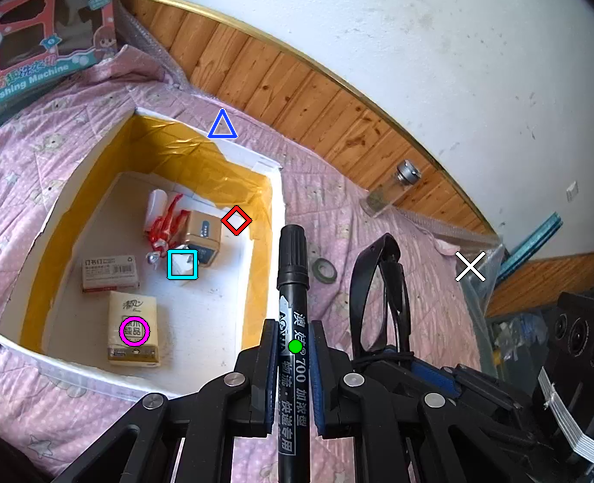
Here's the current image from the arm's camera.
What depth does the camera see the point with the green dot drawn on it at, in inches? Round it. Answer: 4 inches
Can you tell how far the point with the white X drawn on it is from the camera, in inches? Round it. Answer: 41 inches
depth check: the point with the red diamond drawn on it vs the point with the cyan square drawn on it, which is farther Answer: the point with the red diamond drawn on it
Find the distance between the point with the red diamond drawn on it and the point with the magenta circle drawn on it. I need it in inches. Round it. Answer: 10 inches
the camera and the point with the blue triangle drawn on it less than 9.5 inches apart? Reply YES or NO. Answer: NO
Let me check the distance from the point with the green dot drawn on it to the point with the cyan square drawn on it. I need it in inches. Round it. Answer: 9 inches
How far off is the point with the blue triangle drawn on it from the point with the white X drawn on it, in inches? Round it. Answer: 45 inches
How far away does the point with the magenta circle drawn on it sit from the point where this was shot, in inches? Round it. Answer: 9 inches
